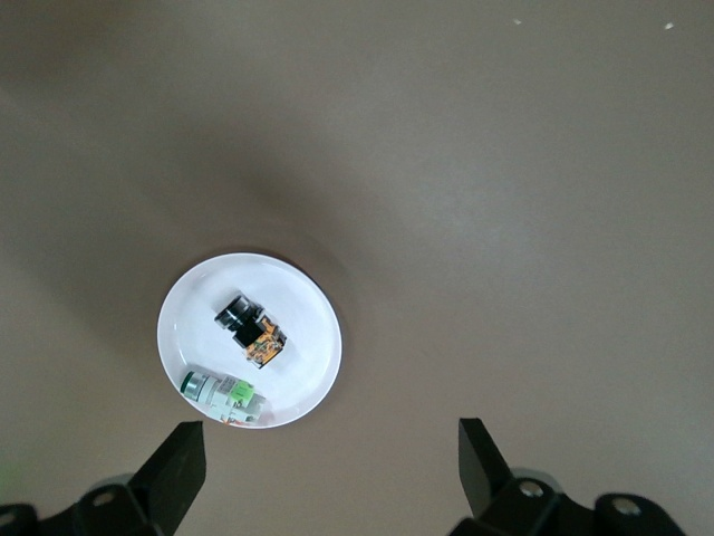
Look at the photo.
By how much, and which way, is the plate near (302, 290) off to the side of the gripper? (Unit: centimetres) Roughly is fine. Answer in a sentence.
Laterally, the plate near (302, 290) lies away from the gripper tips by 4 cm left.
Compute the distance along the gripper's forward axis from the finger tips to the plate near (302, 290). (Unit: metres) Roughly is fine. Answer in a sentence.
The approach-axis offset between the TCP and the plate near (302, 290) is 0.26 m.
